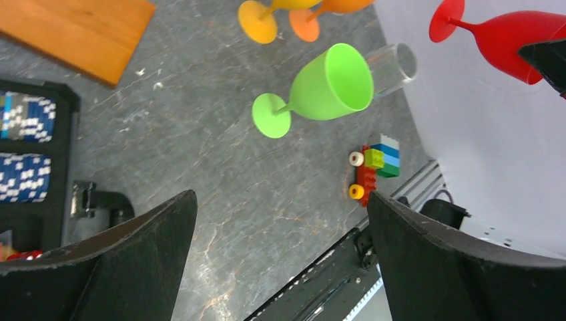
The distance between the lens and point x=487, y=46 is 40.3cm.
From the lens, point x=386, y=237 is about 12.1cm away.
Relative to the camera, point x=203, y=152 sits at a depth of 39.0cm.
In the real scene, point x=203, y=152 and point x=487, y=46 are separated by 42.4cm, point to point.
